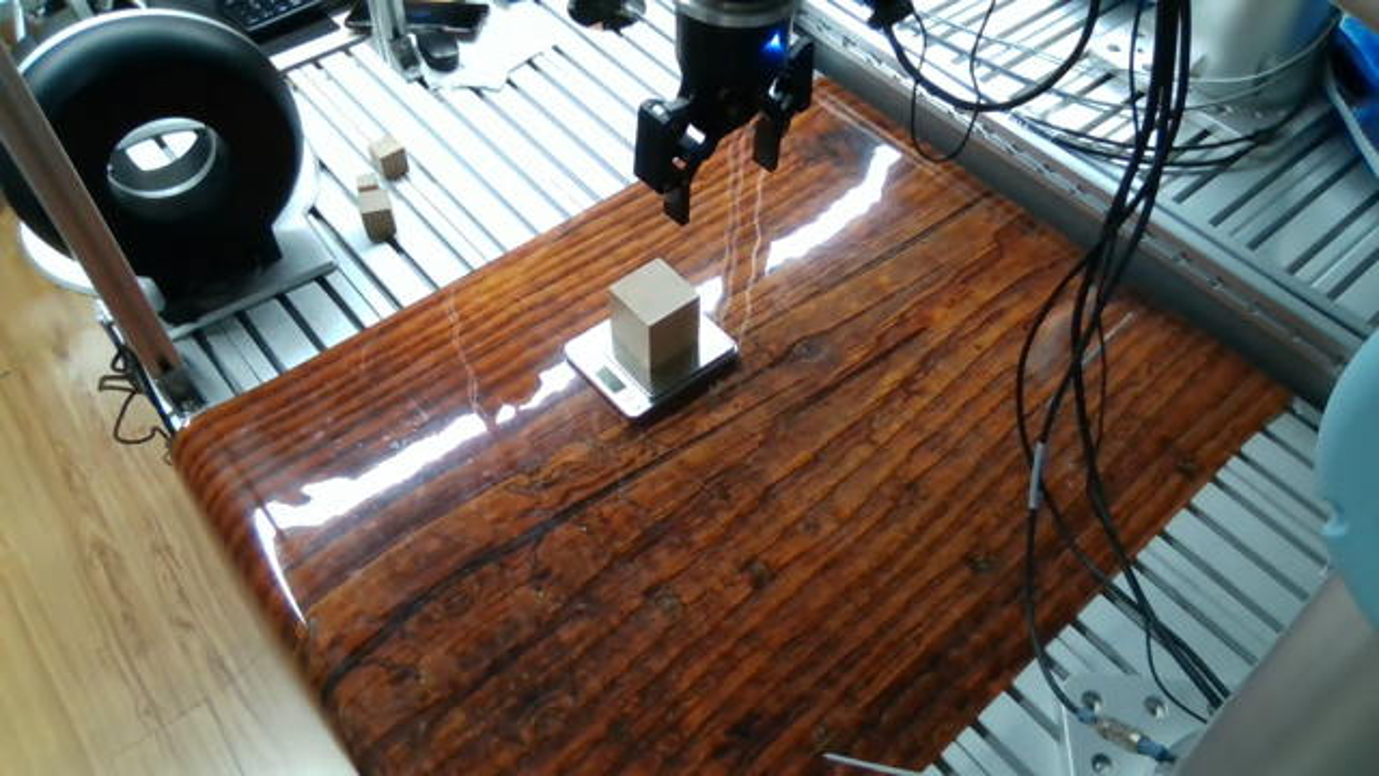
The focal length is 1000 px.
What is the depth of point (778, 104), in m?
0.69
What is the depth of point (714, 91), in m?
0.65
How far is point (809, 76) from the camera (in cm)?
70.5
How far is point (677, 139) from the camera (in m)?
0.68
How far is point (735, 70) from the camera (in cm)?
62.0
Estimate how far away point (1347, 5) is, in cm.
36.3
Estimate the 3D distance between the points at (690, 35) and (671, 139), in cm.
6.5
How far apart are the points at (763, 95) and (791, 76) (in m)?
0.05
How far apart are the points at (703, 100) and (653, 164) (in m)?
0.05
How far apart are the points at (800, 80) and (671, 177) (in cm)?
11.9
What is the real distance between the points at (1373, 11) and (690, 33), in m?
0.37
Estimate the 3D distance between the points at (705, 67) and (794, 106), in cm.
12.1
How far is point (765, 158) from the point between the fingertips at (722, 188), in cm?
4.3
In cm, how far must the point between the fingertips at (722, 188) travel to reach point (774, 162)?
4.5
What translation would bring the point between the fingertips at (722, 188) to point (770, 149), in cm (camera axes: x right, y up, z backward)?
3.5, 3.0, -0.3
